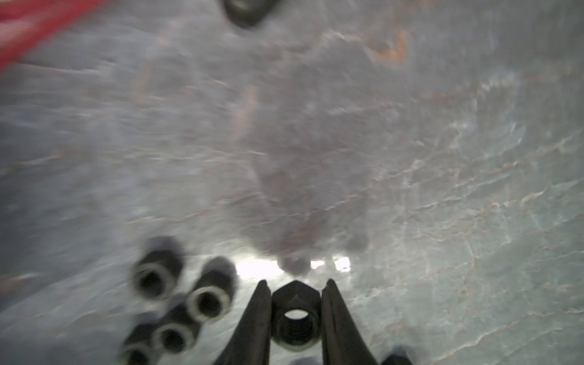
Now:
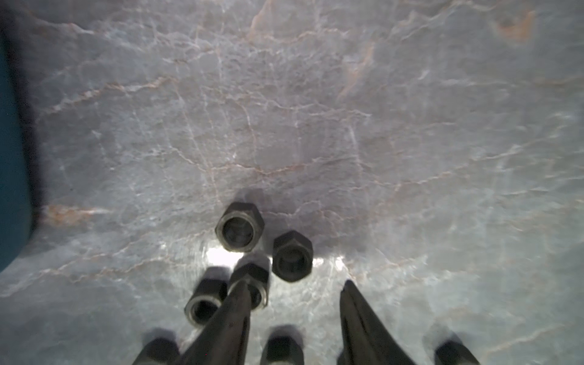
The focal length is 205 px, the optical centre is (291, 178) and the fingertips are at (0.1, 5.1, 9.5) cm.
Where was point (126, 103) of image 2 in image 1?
[33, 176]
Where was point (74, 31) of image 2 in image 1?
out of view
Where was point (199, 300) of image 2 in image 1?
[130, 348]
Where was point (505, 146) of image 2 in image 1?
[407, 163]
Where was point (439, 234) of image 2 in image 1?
[358, 254]
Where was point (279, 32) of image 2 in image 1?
[161, 90]
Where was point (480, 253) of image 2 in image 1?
[404, 268]
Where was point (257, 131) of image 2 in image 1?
[159, 184]
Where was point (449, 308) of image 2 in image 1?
[385, 324]
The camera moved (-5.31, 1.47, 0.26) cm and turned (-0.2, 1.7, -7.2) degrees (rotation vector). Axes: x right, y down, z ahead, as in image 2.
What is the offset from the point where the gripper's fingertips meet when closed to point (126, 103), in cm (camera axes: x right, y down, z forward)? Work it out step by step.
Same point in image 1: (33, 176)
Lens distortion: small
Corrected for the turn = (33, 176) rotated by (0.2, -1.7, 7.2) degrees = (19, 141)
Disparity in x = 19 - 126 = -107 px
Pixels from centre = 19 - 291 = -272 px
Depth = (focal length * move right - pixels from centre * move ahead) / disparity = (205 * (-5.31) - (-272) * 0.26) / (-107) = (-1088.55 - (-70.72)) / (-107) = -1017.83 / (-107) = 9.5 cm
Right of the camera ≈ -7.7 cm
Down from the camera ≈ -3.3 cm
From the fingertips = (right, down, depth) - fingertips = (-7.7, -3.3, 9.5) - (0.1, 5.1, 9.5) = (-7.8, -8.4, 0.0) cm
Would closing now pinch that exact spot? no
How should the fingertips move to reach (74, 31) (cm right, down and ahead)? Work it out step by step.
Same point in image 1: out of view, so can't triangulate
Estimated depth ≈ 8.8 cm
Right of the camera ≈ -9.4 cm
Down from the camera ≈ -5.9 cm
From the fingertips = (right, down, depth) - fingertips = (-9.4, -5.9, 8.8) - (0.1, 5.1, 9.5) = (-9.5, -11.0, -0.7) cm
Would closing now pinch that exact spot? no
